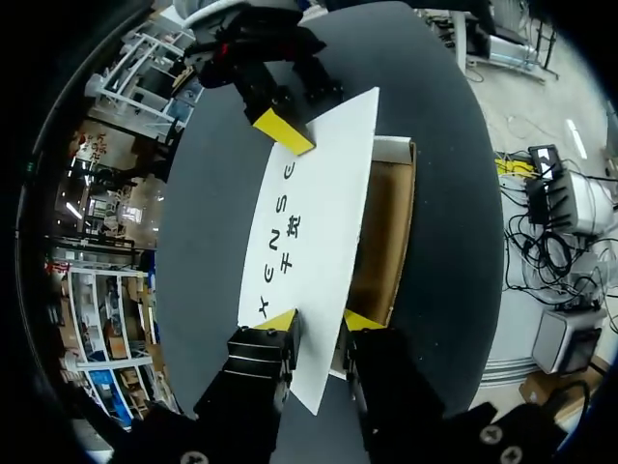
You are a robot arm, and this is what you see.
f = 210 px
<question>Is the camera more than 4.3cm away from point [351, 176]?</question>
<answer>yep</answer>
